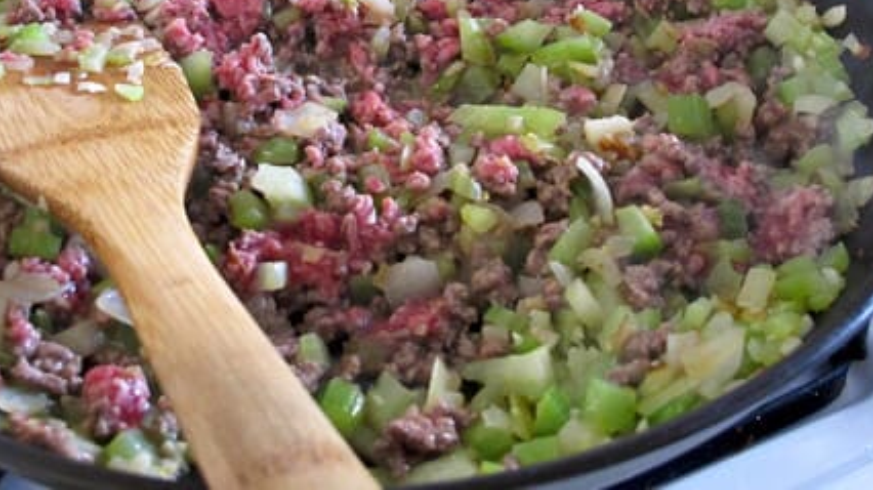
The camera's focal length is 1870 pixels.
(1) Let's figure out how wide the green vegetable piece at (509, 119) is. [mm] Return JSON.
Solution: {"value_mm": 9}
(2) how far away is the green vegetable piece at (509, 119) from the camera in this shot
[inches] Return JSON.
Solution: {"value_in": 23.0}
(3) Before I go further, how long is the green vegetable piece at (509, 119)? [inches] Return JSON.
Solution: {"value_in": 1.4}
